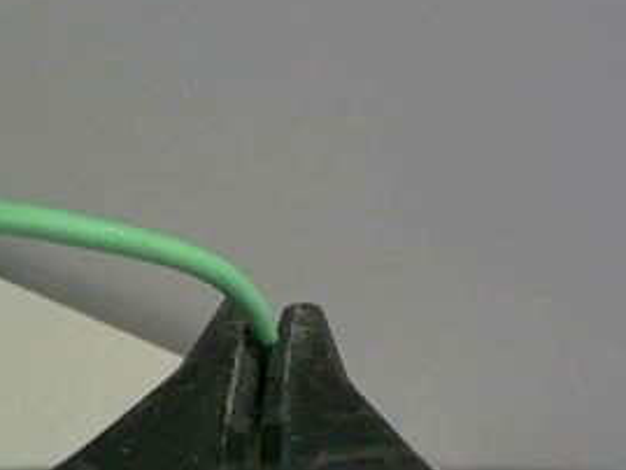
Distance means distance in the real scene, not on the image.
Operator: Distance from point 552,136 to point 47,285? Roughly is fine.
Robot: 40 cm
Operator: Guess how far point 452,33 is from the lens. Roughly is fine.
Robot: 49 cm
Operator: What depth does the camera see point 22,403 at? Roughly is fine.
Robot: 66 cm
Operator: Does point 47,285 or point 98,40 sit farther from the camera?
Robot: point 47,285
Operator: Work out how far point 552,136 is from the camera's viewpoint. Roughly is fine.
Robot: 55 cm
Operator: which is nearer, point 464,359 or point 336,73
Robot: point 336,73
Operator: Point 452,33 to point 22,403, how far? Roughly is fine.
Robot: 40 cm
